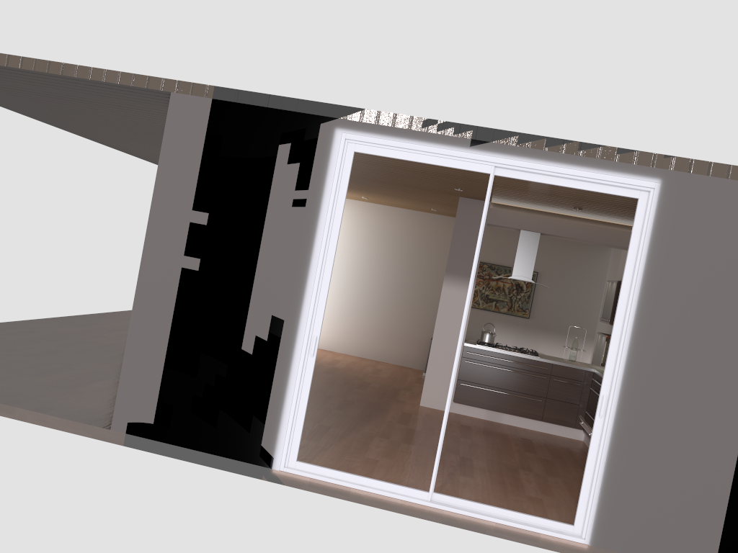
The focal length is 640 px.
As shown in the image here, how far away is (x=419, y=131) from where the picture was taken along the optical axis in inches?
185

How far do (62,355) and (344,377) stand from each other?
3.65 m

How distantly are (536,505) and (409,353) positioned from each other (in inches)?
236

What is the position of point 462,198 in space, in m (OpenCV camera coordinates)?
(1.18, -0.99, 8.07)

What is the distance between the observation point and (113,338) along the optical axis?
8734 millimetres

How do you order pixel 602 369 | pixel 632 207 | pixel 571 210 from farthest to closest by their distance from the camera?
pixel 602 369 > pixel 571 210 > pixel 632 207

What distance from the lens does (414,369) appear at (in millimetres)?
11052

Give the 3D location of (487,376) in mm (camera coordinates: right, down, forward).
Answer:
(1473, 1249, 7941)

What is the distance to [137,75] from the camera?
16.5ft

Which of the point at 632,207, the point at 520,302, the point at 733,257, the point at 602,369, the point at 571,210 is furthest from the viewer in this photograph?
the point at 520,302

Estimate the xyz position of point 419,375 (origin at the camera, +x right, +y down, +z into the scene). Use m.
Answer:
(0.83, 1.62, 10.48)

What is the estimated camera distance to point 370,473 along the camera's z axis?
518 cm

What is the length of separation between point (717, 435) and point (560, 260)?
6537mm

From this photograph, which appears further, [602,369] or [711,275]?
[602,369]

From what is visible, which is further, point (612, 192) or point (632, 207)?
point (632, 207)

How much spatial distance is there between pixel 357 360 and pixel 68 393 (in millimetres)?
5616

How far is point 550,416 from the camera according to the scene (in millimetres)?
7824

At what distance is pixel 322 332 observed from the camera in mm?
11325

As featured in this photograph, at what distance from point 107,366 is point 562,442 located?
531cm

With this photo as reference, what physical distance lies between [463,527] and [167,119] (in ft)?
12.5

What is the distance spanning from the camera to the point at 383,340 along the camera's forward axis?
1117 centimetres

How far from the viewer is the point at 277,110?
4.86m

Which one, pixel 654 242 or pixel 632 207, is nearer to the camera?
pixel 654 242
